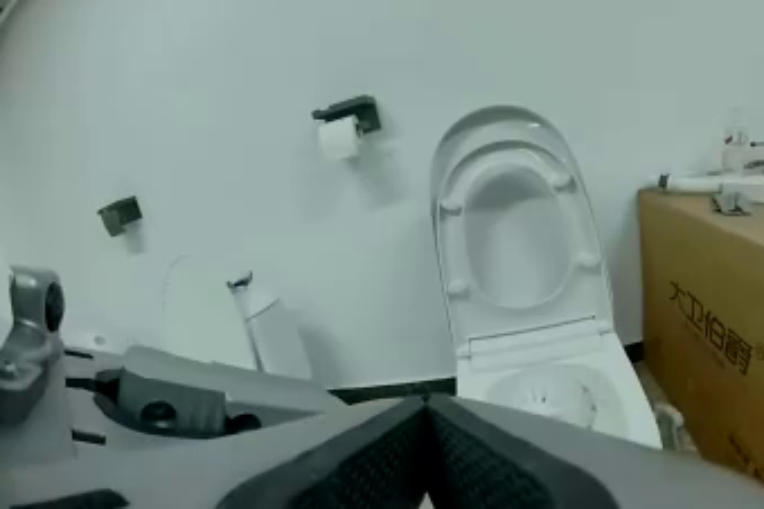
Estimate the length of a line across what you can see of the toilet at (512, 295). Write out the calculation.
True size ≈ 38.0 cm
Endpoints: (446, 315), (604, 268)
Size in pixels = √((604 - 446)² + (315 - 268)²) = 165 px
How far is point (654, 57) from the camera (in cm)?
84.1
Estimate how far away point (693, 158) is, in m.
0.903
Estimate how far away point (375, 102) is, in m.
0.986
